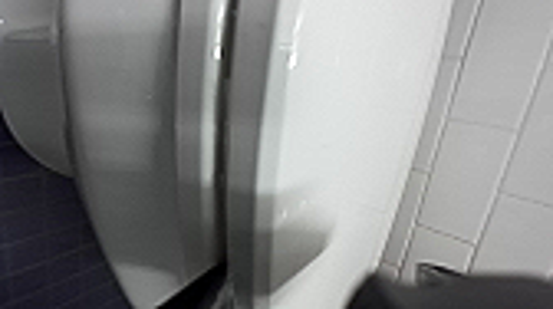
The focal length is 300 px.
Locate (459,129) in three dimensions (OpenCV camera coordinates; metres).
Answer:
(0.250, -0.044, 0.393)

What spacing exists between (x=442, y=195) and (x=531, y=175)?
9.9 cm

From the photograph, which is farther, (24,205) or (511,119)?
(24,205)

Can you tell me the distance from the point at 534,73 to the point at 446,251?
0.25 metres

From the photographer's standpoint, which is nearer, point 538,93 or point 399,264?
point 538,93

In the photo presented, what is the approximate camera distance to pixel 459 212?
1.304 feet

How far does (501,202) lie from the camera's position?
378 mm

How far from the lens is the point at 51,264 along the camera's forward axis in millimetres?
500

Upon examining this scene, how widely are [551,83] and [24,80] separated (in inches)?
24.77

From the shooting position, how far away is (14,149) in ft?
1.40

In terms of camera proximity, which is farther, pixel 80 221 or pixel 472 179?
pixel 80 221

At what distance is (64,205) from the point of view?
49.9 cm

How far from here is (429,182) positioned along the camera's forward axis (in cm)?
41.6

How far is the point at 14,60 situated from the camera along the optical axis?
1.167 feet

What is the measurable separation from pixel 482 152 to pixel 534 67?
0.378 feet

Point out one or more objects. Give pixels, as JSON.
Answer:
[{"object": "bowl", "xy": [113, 166]}]

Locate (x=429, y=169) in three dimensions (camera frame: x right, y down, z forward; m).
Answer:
(0.221, 0.010, 0.415)

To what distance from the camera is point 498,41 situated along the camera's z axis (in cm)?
36.8
